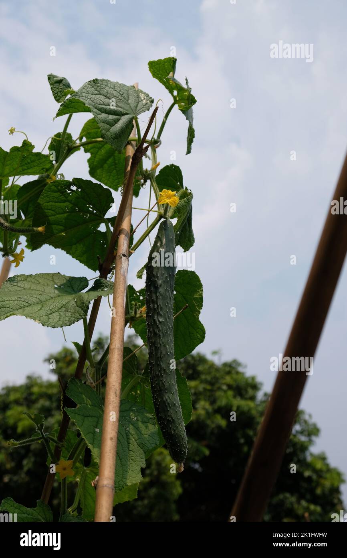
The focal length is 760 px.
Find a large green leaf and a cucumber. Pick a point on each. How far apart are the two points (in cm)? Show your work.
Large green leaf: pixel (128, 432), depth ≈ 100.4 cm
Cucumber: pixel (164, 340), depth ≈ 97.5 cm
Difference in the image plane ≈ 13.3 cm
Depth difference = 100.4 − 97.5 = 2.9 cm
Distance = √(difference in the image plane² + depth difference²) = √(13.3² + 2.9²) = 13.6 cm
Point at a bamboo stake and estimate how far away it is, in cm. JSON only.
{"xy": [114, 362], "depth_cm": 86.8}
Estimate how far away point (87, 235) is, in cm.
124.7
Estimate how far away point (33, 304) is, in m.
0.979
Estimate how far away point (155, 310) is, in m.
0.990
